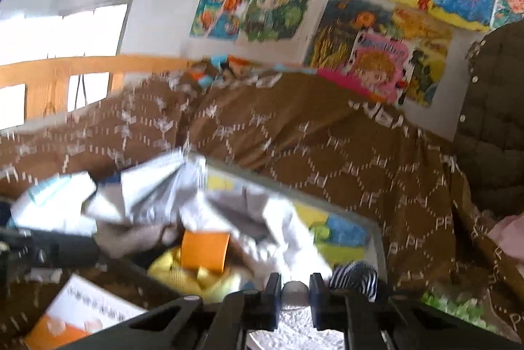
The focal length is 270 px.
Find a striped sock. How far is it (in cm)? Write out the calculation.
Location: (354, 276)
Opposite edges: (333, 270), (378, 285)
Span in pixels = sqrt((378 - 333)**2 + (285 - 270)**2) = 47 px
Physical span ~ 5.2 cm
Depth = focal length * physical span / span in pixels = 270 * 5.2 / 47 = 29.9 cm
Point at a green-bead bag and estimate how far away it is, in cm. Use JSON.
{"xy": [455, 307], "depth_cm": 25.0}
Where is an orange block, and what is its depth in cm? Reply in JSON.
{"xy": [204, 249], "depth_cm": 22.5}
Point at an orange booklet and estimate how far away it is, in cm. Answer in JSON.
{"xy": [80, 318], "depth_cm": 13.3}
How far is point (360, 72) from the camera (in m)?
0.926
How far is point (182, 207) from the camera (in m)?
0.233
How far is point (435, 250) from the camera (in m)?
0.400
